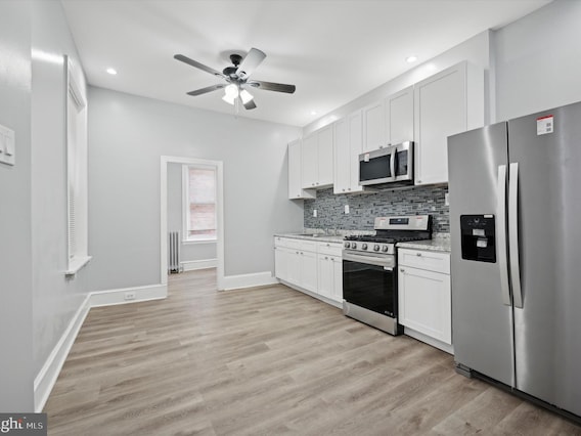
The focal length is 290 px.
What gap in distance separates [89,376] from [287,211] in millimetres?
3862

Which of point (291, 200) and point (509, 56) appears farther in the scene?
point (291, 200)

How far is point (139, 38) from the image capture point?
298 centimetres

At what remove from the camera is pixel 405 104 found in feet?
10.3

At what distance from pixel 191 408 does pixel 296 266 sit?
292 centimetres

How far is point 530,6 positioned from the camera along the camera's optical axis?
2.35 m

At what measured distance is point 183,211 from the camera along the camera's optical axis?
23.1 feet

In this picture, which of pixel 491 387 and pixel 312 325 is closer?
pixel 491 387

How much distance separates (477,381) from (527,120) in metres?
1.85

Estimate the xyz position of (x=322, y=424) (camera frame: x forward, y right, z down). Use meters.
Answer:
(1.67, 0.19, 1.20)

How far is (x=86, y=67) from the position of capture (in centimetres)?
358

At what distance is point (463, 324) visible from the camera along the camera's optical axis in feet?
7.06

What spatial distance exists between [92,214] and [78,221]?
1.48ft

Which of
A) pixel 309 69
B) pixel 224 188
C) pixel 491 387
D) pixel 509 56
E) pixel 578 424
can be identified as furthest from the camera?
pixel 224 188

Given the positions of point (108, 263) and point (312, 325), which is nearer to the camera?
point (312, 325)

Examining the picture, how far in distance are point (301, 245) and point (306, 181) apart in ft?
3.76

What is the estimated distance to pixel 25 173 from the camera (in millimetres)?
1212

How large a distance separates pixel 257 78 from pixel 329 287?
293 centimetres

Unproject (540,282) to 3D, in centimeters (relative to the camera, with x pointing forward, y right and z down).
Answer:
(172, 155, 40)

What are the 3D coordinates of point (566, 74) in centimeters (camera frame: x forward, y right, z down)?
(224, 224, -117)

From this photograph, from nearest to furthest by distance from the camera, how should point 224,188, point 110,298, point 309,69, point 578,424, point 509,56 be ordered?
point 578,424 < point 509,56 < point 309,69 < point 110,298 < point 224,188

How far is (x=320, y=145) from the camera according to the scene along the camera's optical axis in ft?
15.1

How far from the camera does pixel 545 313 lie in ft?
5.55
